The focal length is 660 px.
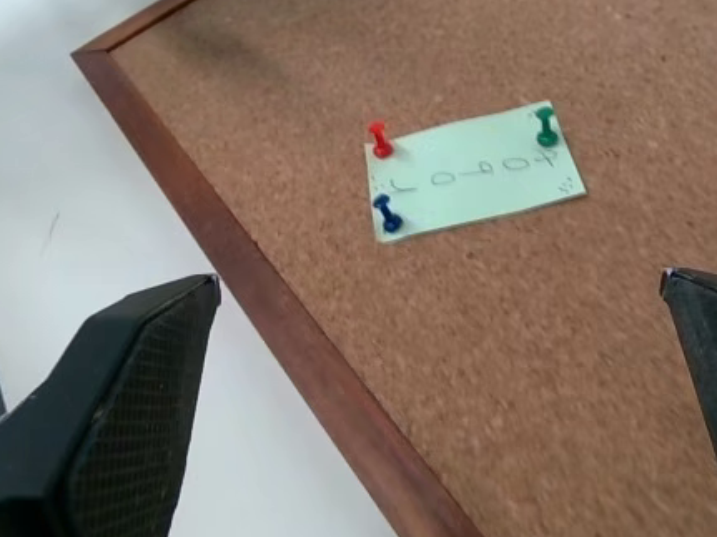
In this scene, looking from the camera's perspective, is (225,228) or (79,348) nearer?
(79,348)

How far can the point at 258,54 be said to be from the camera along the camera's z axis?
12.63 inches

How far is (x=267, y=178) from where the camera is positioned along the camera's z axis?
270 mm

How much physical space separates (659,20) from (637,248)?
11.5 centimetres

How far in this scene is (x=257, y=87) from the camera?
12.05 inches

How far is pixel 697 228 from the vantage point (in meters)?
0.205

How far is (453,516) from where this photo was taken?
17.7cm

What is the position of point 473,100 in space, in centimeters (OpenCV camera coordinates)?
(4.7, -6.9, 26.3)

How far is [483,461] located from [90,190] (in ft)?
0.700

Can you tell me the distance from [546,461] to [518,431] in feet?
0.036

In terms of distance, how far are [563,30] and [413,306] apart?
144 mm

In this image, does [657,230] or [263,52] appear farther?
[263,52]

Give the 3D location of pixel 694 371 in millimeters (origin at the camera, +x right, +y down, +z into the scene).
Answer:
(48, 15, 93)

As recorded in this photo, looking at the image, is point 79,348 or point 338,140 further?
point 338,140

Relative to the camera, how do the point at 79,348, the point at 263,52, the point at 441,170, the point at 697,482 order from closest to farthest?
the point at 79,348, the point at 697,482, the point at 441,170, the point at 263,52

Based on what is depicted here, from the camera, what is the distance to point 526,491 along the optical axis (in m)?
0.176

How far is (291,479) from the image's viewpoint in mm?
199

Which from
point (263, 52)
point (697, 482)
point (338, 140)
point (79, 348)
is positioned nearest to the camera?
point (79, 348)

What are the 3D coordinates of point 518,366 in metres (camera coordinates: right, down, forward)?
(0.048, 0.029, 0.196)

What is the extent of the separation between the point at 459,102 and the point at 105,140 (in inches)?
6.79

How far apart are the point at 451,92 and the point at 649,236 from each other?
0.340ft

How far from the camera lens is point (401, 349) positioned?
8.25 inches

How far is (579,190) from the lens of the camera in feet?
0.729
